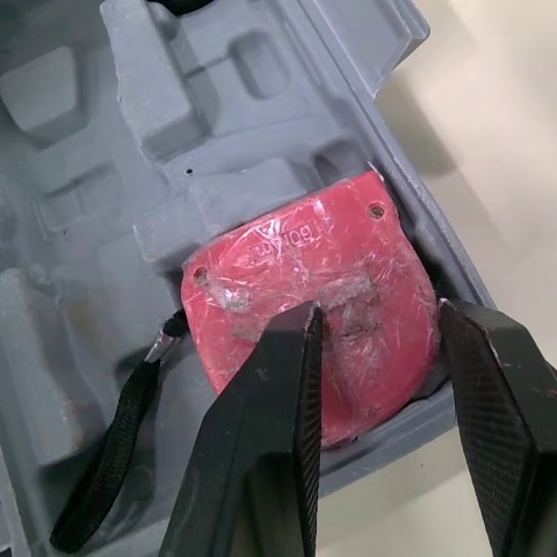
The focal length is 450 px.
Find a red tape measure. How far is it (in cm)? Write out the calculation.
Position in the image: (283, 273)
Edges: (266, 215), (366, 430)
Apparent size = √((366 - 266)² + (430 - 215)²) = 237 px
Physical size ≈ 5.5 cm
Depth = focal length × physical size / apparent size = 450 × 5.5 / 237 = 10.4 cm
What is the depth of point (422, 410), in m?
0.098
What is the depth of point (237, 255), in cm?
10.8
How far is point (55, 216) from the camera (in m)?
0.134
